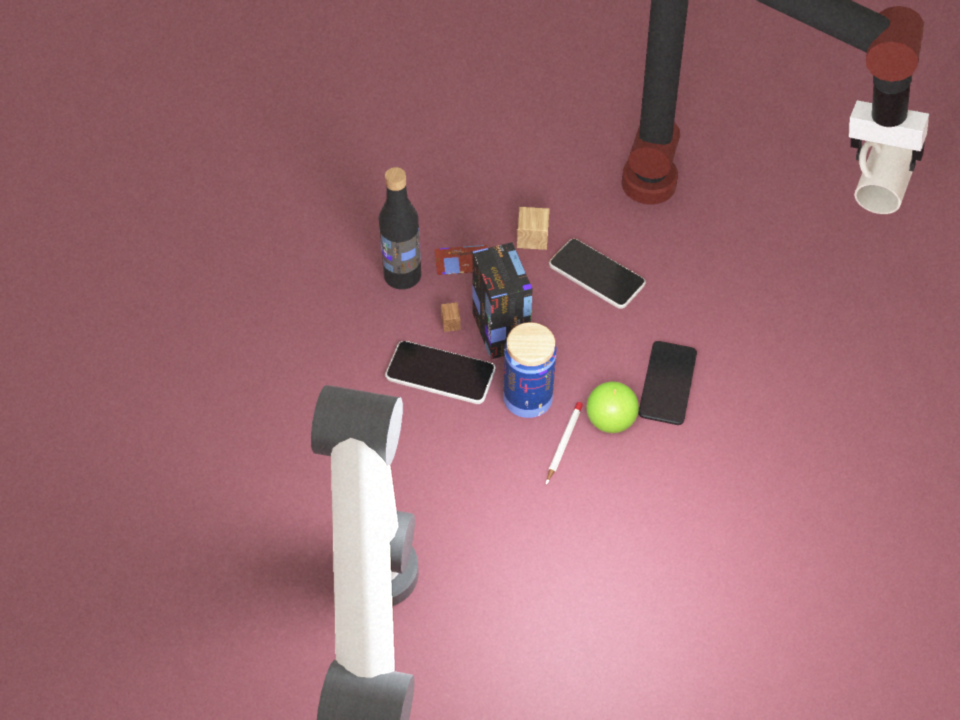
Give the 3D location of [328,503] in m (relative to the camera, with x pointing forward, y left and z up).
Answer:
(1.936, 0.215, -0.203)

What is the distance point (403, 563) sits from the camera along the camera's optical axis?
5.795ft

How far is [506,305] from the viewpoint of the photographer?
1.98m

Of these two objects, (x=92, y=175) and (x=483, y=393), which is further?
(x=92, y=175)

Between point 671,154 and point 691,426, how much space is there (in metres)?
0.46

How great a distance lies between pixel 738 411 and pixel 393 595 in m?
0.59

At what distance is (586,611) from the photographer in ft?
6.04

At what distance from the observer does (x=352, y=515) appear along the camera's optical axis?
1.47 metres

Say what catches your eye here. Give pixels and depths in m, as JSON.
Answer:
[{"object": "box", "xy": [499, 295], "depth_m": 1.959}, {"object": "bottle", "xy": [399, 234], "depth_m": 2.049}]

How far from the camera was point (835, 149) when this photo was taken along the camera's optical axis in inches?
91.90

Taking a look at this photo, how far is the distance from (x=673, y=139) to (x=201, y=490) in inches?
36.34

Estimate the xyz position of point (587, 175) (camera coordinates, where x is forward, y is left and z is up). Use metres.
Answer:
(2.299, -0.181, 0.310)

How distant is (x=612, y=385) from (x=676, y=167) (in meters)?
0.48

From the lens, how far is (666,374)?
2.06 meters

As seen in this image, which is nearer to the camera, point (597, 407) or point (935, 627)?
point (935, 627)

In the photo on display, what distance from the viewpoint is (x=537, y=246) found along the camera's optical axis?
2.20 meters

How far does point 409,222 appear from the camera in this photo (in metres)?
2.04

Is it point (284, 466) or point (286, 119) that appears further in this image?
point (286, 119)
